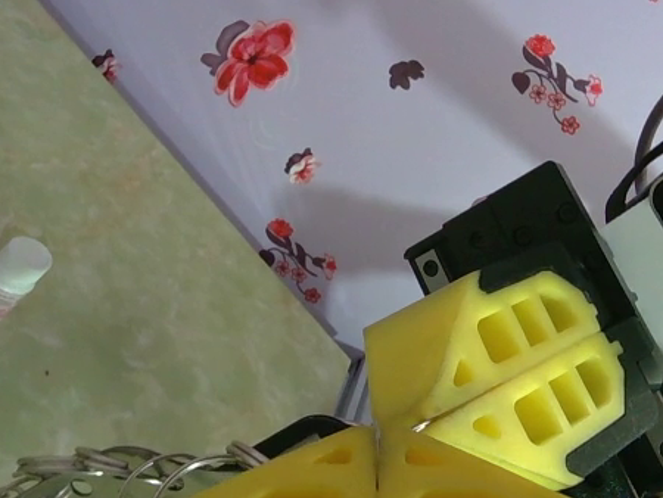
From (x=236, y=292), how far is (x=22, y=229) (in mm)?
220

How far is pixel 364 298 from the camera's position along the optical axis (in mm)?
740

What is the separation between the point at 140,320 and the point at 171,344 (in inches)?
1.23

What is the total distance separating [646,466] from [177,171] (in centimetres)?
58.6

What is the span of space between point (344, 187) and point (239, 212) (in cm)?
13.9

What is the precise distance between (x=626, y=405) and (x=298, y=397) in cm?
45.2

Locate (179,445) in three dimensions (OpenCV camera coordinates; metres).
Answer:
(-0.105, 0.136, 0.410)

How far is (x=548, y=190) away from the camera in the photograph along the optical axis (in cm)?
16.9

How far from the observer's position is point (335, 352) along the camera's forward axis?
0.685 meters

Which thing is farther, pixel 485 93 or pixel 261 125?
pixel 261 125

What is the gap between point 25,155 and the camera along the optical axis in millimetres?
479

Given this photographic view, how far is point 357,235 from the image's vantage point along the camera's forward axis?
722mm

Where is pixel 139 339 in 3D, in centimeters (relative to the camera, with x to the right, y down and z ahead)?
(-14.4, 6.8, 44.5)

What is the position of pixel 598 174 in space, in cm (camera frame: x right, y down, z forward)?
(31.0, -8.6, 65.0)

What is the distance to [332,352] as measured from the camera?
67.9cm

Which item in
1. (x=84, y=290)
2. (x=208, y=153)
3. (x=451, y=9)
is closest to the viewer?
(x=84, y=290)

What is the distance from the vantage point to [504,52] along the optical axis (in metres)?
0.637

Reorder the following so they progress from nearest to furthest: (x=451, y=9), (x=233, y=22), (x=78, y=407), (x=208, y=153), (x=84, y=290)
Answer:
(x=78, y=407) < (x=84, y=290) < (x=451, y=9) < (x=233, y=22) < (x=208, y=153)

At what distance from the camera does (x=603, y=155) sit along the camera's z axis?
0.644 meters

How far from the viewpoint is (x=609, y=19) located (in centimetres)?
60.9

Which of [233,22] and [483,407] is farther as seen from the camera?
[233,22]

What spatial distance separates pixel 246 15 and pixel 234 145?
0.501ft
